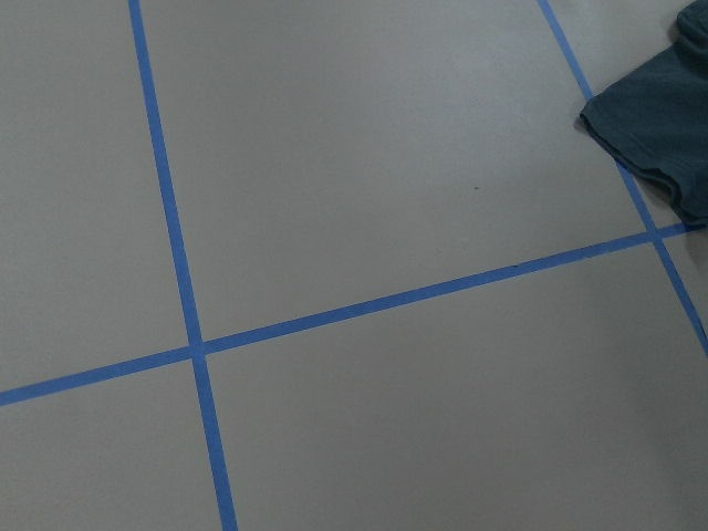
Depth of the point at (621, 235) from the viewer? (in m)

It's 0.455 metres away.

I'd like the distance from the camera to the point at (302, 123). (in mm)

462 millimetres from the camera.

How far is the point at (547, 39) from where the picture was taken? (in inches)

Around 20.3 inches.

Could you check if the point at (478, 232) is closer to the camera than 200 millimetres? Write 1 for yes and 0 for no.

0

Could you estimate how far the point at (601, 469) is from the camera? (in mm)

Around 391 millimetres.

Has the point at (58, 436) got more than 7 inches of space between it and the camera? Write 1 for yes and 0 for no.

1

